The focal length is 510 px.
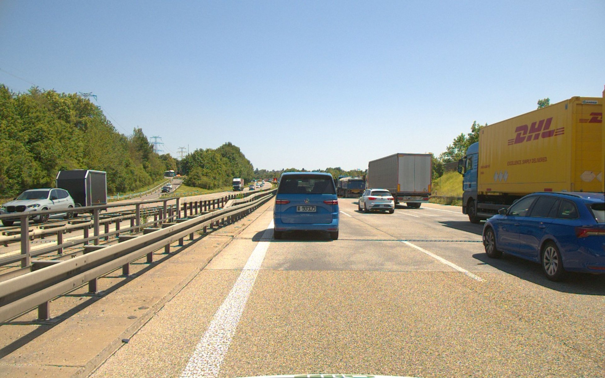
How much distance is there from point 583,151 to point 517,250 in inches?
240

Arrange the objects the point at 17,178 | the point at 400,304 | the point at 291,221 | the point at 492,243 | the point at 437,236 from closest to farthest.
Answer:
the point at 400,304, the point at 492,243, the point at 291,221, the point at 437,236, the point at 17,178

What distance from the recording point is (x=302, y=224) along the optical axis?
1365 cm

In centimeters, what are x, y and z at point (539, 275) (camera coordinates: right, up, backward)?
(408, -151, -894)

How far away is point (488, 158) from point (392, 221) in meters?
4.72

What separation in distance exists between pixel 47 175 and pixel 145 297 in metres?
62.1

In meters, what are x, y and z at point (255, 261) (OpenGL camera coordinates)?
(-1.01, -1.41, -9.92)

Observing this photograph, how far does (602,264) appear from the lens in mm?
7475

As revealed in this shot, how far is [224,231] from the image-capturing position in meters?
15.3

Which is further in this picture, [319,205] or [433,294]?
[319,205]

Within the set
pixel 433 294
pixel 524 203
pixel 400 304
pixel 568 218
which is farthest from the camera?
pixel 524 203

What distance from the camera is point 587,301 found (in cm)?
694

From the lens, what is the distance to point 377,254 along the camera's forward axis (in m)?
11.1

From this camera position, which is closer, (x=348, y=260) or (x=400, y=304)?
(x=400, y=304)

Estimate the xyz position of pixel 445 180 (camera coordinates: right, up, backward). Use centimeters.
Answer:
(2063, 75, -7606)

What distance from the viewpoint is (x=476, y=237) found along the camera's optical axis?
50.3 feet

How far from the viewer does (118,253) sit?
21.7 feet

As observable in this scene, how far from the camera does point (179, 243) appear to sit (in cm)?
1190

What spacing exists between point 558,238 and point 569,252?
35 centimetres

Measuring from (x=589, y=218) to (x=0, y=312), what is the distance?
7849mm

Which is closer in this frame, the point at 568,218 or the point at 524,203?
the point at 568,218

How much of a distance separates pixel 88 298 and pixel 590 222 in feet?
23.8

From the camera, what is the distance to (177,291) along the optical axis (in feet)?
23.4
